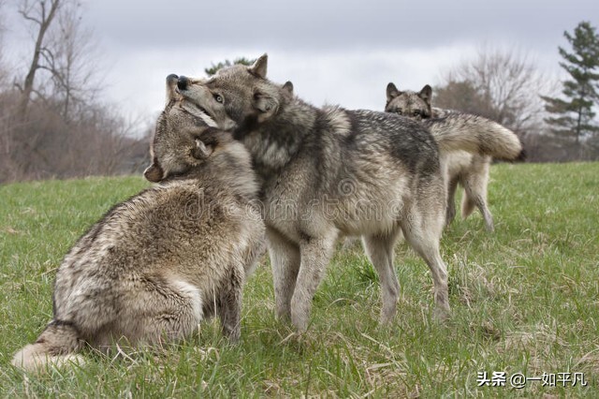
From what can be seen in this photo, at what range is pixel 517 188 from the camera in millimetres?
13320

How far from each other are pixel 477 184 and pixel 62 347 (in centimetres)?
758

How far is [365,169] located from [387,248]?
916 mm

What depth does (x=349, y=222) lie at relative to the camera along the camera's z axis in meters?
5.46

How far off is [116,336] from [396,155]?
3023mm

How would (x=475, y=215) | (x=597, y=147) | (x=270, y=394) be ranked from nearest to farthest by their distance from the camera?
(x=270, y=394) < (x=475, y=215) < (x=597, y=147)

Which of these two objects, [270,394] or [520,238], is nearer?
[270,394]

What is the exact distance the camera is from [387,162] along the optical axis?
5.73 metres

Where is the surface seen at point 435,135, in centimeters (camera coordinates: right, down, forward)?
(138, -65, 640)

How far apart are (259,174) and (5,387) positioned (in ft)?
8.08

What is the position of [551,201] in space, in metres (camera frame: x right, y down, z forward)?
(4.36, 0.04, 10.91)

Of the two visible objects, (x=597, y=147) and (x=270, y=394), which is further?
(x=597, y=147)

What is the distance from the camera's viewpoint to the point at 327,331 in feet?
15.8

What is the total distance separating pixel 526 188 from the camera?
1317 centimetres

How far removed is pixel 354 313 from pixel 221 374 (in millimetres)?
2276

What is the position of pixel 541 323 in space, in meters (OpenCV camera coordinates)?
(1.76, 0.90, 4.61)

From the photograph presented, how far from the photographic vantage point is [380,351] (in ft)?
13.7

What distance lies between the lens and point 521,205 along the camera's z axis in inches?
434

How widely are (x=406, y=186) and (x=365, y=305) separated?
3.95ft

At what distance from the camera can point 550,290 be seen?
5.63 m

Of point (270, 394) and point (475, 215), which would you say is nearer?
point (270, 394)

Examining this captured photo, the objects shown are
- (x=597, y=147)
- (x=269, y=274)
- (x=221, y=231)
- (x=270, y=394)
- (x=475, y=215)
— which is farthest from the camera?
(x=597, y=147)

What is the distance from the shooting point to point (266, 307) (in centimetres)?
578
